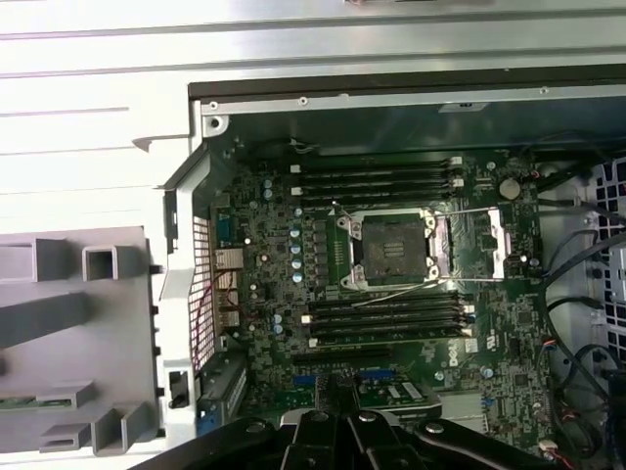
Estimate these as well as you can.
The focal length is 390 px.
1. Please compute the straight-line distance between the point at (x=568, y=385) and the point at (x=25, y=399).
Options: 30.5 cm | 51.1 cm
51.1 cm
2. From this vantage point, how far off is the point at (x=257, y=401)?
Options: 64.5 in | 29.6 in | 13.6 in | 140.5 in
13.6 in
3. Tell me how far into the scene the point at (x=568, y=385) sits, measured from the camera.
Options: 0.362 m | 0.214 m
0.362 m
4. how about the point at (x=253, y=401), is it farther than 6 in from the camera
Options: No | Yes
Yes
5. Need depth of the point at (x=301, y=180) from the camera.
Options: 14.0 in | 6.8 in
14.0 in
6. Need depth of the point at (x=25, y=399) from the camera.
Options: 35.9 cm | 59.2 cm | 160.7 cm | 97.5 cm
35.9 cm
